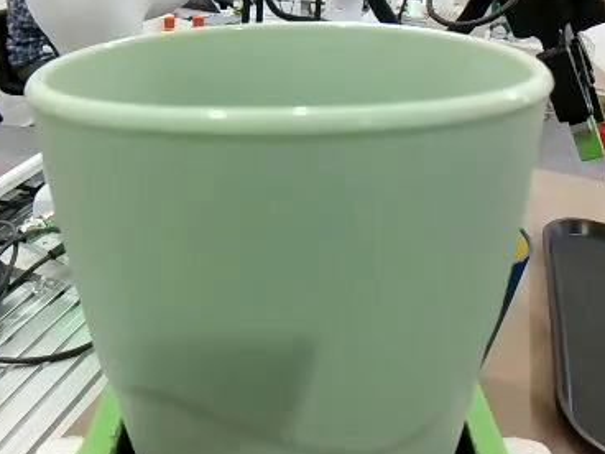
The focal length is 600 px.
Say whether the tumbler seen at 293,283 sits closer to the lens than the surface at 536,408 does.
Answer: yes
Please tell me the depth of the surface at 438,277 as seen from the camera. Give it in cm. Tell me briefly.
Answer: I'd estimate 7.1 centimeters.
How do the surface at 531,395 and the surface at 301,33 compare, which is closer to the camera? Tell me briefly.
Answer: The surface at 301,33 sits closer.
How far would I have to move to get from the surface at 531,395 to the tumbler seen at 293,283 in a straight line? Give it in cm. Tell me briefly.
Answer: Straight line: 35.6 centimeters.
Along the viewing direction, how far away is the surface at 454,119? Give it in cm. Tell me briefly.
Answer: Its depth is about 6.1 centimeters.
How far from the surface at 540,316 is the surface at 536,408? Give it in cm. Tell me briefly.
Answer: About 11.1 centimeters apart.
distance camera the surface at 540,316
Give it in cm. Tell me briefly.
Answer: It's 45.1 centimeters away.
What's the depth to the surface at 245,189? Give it in cm. Tell me briefly.
Answer: The depth is 6.0 centimeters.
